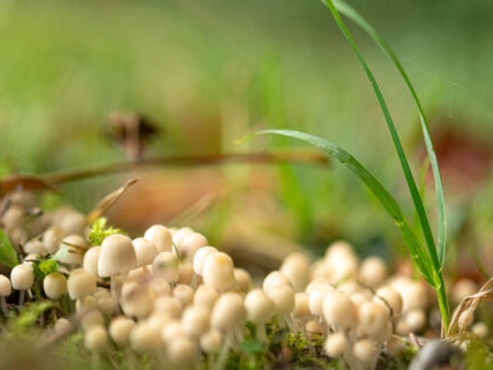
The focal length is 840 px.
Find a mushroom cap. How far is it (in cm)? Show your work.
Location: (116, 256)
Edge pixels: (105, 276), (126, 236)
Size in the image = sqrt((126 - 105)**2 + (276 - 236)**2) = 45 px
Actual size ~ 1.1 cm
Distance from the camera = focal length * actual size / size in the image = 840 * 1.1 / 45 = 20.5 cm
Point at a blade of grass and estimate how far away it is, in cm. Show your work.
Location: (373, 187)
Edge pixels: (264, 130), (435, 273)
Size in the image = sqrt((435 - 264)**2 + (273 - 130)**2) = 223 px
Actual size ~ 5.7 cm
Distance from the camera = focal length * actual size / size in the image = 840 * 5.7 / 223 = 21.5 cm
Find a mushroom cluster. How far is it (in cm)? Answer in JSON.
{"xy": [172, 286], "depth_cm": 22.0}
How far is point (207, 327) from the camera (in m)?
0.189
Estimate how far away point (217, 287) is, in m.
0.201
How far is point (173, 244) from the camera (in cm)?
22.2
